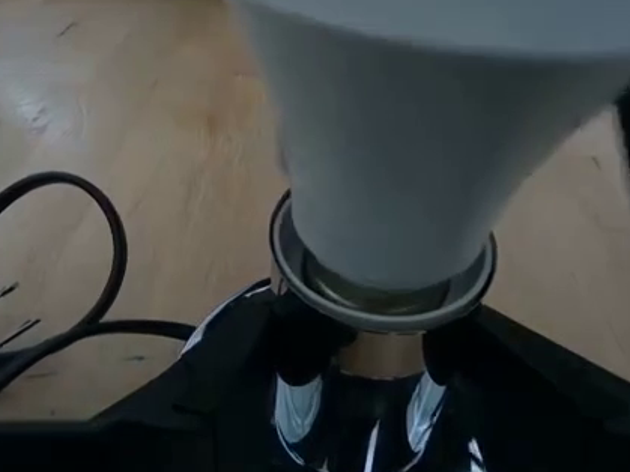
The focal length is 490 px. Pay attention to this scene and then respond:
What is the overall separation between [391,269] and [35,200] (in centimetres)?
17.5

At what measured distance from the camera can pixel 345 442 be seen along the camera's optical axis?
101mm

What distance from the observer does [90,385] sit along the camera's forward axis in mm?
143

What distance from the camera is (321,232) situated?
73 millimetres

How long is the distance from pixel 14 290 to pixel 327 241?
5.38 inches

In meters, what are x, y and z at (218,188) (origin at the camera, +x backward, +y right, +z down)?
(-0.202, -0.040, -0.020)

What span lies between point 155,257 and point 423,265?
12.4 centimetres

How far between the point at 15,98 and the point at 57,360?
0.562ft

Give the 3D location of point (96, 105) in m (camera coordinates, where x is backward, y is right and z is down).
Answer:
(-0.250, -0.112, -0.067)

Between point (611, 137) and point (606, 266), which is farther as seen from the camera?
point (611, 137)

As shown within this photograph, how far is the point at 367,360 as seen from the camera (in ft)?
0.29

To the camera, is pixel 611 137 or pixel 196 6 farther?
pixel 196 6

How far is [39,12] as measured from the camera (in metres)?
0.34

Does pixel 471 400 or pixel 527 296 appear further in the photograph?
pixel 527 296

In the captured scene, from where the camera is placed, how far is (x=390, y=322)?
8.0 cm

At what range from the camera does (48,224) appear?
186 mm

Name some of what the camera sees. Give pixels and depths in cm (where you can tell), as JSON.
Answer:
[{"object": "chrome stem", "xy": [354, 411], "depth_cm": 9.6}, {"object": "black cord", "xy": [15, 290]}]

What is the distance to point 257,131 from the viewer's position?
0.24 metres
